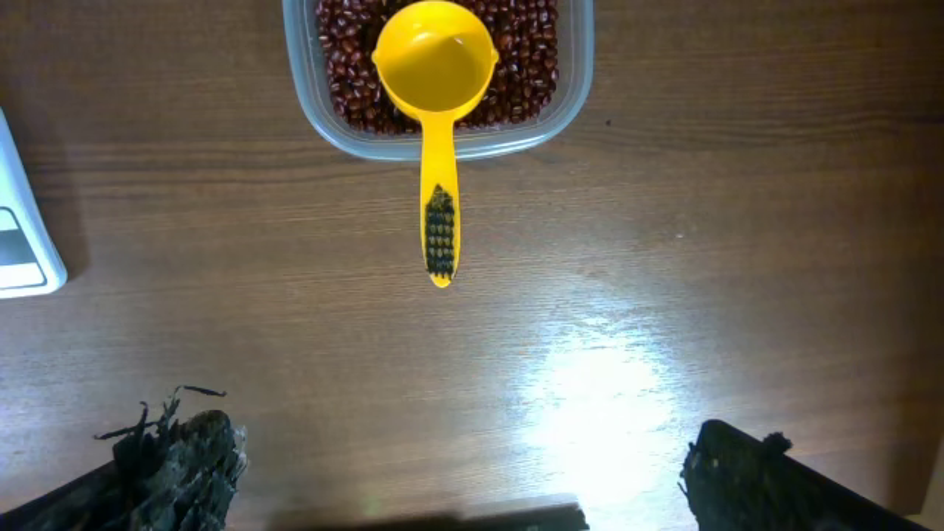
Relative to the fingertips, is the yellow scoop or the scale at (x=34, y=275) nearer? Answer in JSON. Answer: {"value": "yellow scoop"}
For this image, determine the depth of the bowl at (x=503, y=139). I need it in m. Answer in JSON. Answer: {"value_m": 0.268}
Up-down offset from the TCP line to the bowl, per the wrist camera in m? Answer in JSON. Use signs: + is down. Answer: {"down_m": -0.024}
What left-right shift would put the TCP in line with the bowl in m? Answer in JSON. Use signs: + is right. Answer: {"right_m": 0.019}
